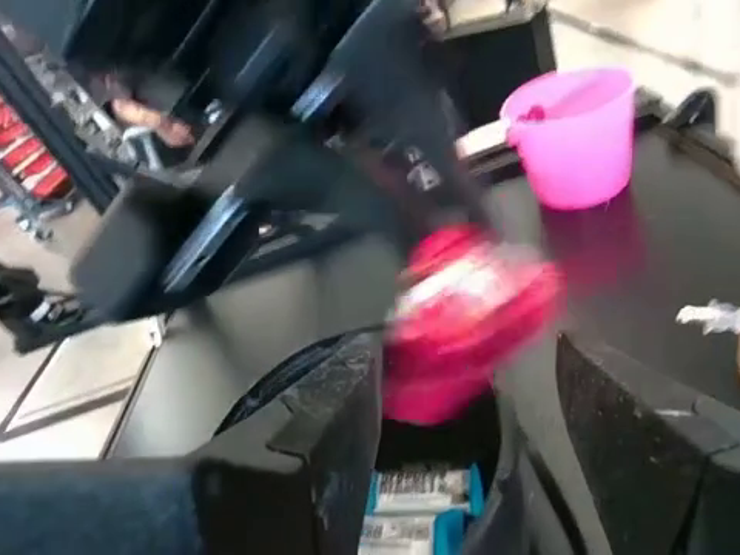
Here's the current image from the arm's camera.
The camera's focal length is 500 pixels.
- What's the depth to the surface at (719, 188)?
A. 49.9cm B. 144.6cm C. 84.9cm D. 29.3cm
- A
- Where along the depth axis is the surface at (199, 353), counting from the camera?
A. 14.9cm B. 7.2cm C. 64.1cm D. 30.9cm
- C
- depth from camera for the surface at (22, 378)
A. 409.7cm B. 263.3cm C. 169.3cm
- B
